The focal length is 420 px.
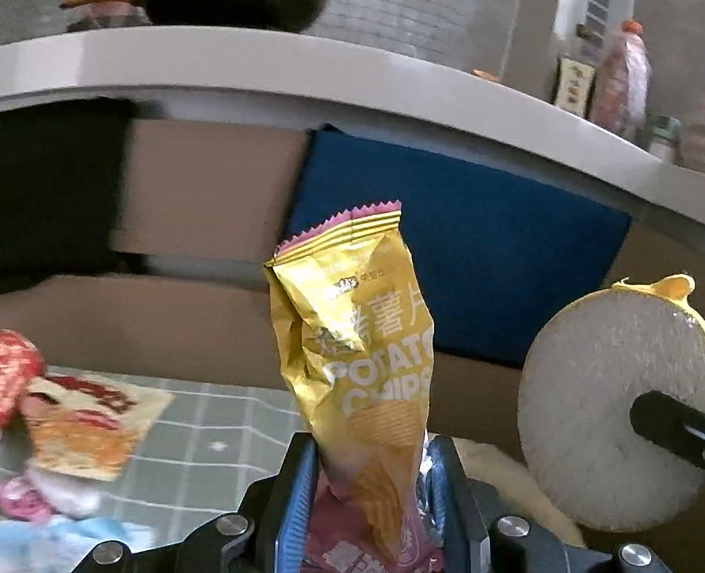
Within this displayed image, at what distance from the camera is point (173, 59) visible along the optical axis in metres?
0.28

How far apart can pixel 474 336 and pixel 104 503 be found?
397 millimetres

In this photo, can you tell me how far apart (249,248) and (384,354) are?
30.2 centimetres

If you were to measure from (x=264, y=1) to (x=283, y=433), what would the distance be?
0.54 metres

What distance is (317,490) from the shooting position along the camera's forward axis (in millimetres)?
104

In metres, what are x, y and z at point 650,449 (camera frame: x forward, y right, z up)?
(0.127, 0.119, -0.062)

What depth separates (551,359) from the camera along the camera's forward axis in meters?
0.16

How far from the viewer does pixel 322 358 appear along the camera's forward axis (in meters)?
0.11

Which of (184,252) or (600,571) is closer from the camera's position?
(600,571)

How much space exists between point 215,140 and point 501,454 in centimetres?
38.6

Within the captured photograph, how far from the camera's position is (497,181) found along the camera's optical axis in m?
0.38

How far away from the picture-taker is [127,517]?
24.6cm

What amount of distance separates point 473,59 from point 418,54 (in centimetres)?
13.2

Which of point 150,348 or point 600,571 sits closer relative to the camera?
point 600,571

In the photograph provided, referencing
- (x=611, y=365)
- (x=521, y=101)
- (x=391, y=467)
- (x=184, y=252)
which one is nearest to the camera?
(x=391, y=467)

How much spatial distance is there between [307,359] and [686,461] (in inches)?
5.86

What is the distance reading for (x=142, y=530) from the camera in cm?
23.3

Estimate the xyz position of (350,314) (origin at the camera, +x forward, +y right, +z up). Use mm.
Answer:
(105, -1, -7)

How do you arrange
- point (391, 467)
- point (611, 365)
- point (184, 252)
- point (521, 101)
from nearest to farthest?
point (391, 467)
point (611, 365)
point (521, 101)
point (184, 252)

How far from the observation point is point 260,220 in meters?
0.37

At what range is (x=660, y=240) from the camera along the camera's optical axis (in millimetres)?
390

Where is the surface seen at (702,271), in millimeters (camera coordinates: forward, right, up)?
(328, 364, 28)

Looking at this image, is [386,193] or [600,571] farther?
[386,193]
